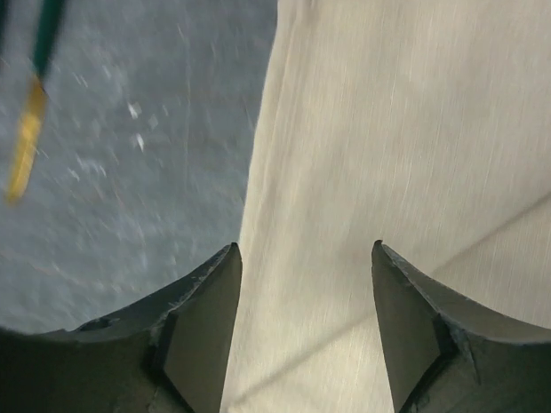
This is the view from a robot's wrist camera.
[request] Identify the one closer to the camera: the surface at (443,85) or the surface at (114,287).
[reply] The surface at (443,85)
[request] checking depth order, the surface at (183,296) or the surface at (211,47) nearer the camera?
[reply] The surface at (183,296)
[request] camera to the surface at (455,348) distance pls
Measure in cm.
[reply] 6.3 centimetres
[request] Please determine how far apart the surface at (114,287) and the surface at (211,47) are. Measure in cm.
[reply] 18.2 centimetres
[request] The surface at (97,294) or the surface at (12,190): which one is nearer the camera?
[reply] The surface at (97,294)
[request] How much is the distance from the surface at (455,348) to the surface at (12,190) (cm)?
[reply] 39.9 centimetres
